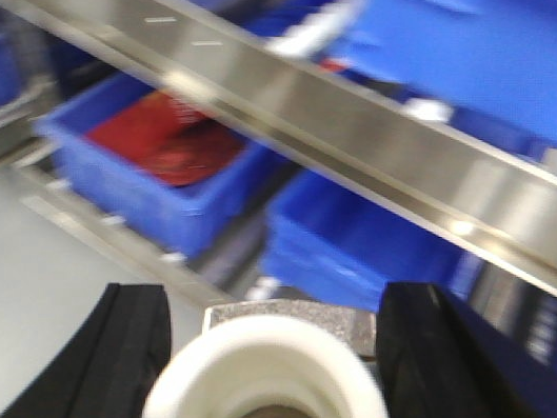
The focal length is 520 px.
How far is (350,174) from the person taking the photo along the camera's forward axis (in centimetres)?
47.8

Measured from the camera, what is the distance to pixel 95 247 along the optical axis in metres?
1.186

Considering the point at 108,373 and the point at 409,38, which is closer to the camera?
the point at 108,373

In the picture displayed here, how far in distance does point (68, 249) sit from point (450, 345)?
117.7 centimetres

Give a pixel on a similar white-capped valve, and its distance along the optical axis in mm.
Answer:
(269, 379), 108 mm

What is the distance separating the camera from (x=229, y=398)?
10.5 centimetres

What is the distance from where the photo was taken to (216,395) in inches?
4.01

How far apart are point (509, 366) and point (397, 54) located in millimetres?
406

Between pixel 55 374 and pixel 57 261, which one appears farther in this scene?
pixel 57 261

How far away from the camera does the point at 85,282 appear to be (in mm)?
1240

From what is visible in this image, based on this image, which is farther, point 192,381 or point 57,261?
point 57,261

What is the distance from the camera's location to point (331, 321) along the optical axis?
0.125 m

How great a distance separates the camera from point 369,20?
1.441 ft

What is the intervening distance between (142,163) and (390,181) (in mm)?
629

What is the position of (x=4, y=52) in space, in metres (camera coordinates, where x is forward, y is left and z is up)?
(1.135, 0.605, 0.348)

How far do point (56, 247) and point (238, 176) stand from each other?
0.519m

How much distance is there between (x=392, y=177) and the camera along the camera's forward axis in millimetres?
455

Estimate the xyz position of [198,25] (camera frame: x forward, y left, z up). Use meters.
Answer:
(0.487, 0.076, 0.175)
